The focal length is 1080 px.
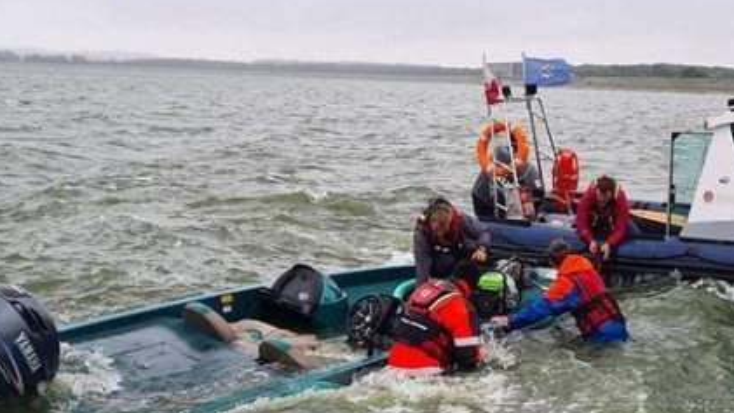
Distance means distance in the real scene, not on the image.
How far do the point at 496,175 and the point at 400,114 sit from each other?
48251 mm

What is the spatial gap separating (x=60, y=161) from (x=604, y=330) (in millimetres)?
18747

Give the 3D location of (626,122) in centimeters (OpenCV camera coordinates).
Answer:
(1278, -413, 5266)

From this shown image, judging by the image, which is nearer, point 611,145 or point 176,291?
point 176,291

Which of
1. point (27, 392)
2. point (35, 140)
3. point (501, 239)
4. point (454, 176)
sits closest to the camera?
point (27, 392)

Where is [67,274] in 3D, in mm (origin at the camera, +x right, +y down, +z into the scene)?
(-3565, 814, 13126)

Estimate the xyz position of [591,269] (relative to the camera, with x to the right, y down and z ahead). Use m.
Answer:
(1.87, 0.52, 8.91)

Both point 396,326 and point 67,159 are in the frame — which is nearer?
point 396,326

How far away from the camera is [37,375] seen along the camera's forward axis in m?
7.15

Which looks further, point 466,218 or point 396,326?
point 466,218

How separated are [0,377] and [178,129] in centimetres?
3142

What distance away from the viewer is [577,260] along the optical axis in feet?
29.2

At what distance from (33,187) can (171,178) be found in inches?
119

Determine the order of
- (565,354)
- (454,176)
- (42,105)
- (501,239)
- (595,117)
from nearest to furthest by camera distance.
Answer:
1. (565,354)
2. (501,239)
3. (454,176)
4. (42,105)
5. (595,117)

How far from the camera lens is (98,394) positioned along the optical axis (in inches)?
302

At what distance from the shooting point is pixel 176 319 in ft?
29.8

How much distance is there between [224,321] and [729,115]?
5.62 meters

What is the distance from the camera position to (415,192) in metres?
21.9

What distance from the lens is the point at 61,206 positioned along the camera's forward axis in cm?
1851

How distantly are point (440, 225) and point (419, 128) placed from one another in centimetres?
3802

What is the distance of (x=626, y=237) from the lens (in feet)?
37.3

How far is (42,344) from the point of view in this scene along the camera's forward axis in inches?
280

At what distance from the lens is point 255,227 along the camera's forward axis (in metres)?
17.1
